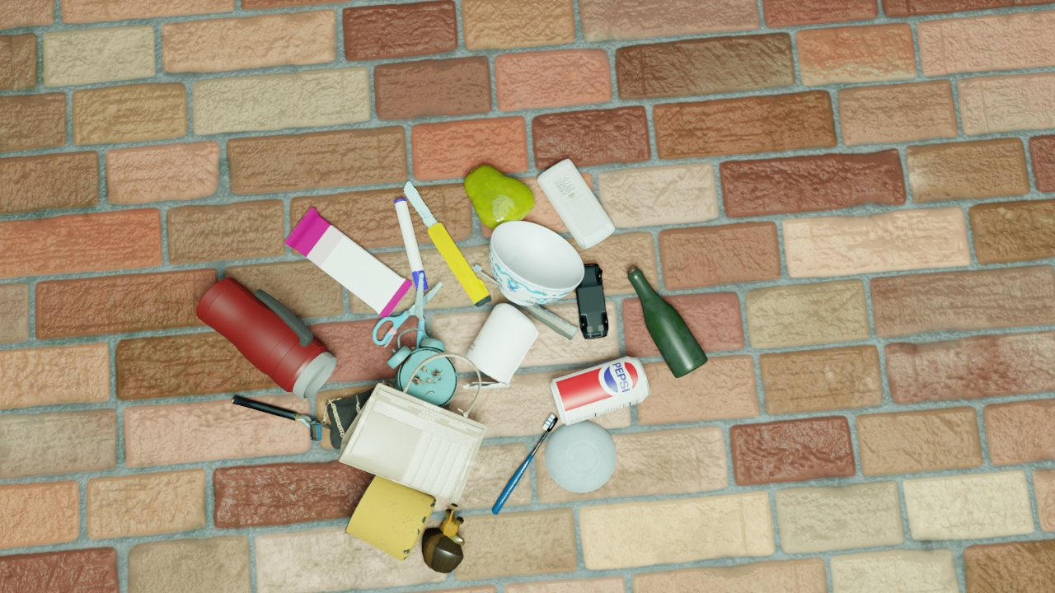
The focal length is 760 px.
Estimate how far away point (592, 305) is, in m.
1.107
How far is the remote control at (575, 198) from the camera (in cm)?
114.6
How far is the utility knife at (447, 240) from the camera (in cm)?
114.5
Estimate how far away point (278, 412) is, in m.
1.106
